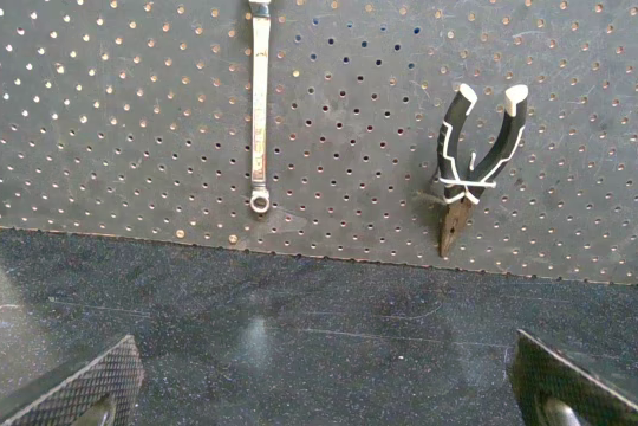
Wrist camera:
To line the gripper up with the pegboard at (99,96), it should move 19.8 cm to the left and 1.9 cm up.
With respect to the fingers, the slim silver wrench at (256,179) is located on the left.
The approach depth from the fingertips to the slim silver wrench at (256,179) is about 24.4 cm.
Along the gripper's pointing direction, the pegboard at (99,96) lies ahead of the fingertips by 24.8 cm.
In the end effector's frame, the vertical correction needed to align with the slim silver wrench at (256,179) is 5.1 cm down.
